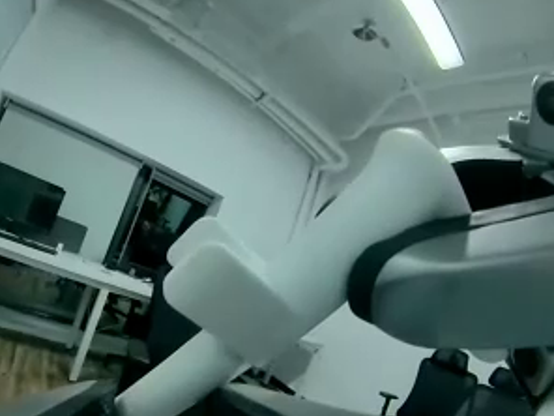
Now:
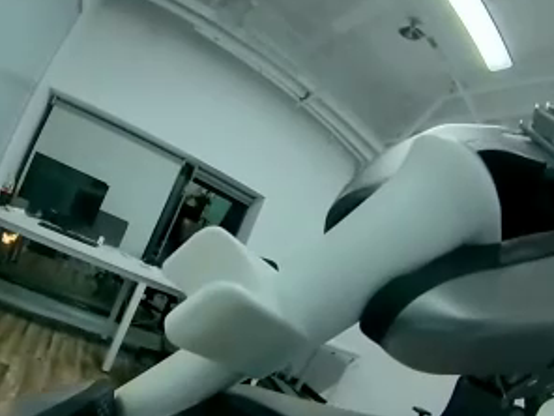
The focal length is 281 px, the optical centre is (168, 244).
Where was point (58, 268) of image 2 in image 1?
[17, 277]
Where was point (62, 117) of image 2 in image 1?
[15, 120]
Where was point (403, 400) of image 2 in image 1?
[372, 387]
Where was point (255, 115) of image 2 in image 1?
[211, 115]
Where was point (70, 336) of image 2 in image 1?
[33, 347]
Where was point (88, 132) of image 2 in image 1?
[43, 135]
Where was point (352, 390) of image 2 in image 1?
[319, 381]
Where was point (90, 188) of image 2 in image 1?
[47, 193]
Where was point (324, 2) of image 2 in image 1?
[279, 4]
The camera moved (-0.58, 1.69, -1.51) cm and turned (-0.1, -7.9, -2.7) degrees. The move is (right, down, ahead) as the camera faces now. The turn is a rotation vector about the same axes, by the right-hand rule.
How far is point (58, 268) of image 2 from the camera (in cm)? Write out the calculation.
Same point in image 1: (17, 277)
Lens distortion: too large to triangulate
Depth ≈ 281.0 cm
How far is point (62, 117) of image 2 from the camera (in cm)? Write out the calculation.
Same point in image 1: (15, 120)
Lens distortion: too large to triangulate
Depth ≈ 229.8 cm
